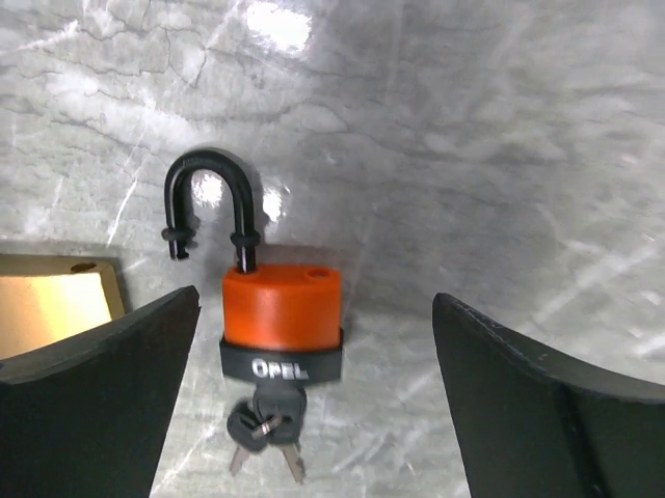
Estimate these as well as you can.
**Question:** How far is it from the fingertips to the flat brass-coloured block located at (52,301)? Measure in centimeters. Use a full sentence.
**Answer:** The gap between the jaw tips and the flat brass-coloured block located at (52,301) is about 9.8 centimeters.

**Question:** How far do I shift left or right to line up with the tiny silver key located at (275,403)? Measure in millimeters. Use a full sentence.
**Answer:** The horizontal offset in the image from the tool tip to the tiny silver key located at (275,403) is 16 millimeters to the left.

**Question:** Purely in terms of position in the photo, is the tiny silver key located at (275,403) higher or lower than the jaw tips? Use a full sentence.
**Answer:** In the photo, the tiny silver key located at (275,403) appears lower than the jaw tips.

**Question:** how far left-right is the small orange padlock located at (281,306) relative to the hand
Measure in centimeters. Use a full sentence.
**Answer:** Measured left/right from the fingertips, the small orange padlock located at (281,306) sits 1.1 centimeters to the left.

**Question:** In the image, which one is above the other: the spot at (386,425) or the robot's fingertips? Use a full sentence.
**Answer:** In the image, the robot's fingertips are above the spot at (386,425).

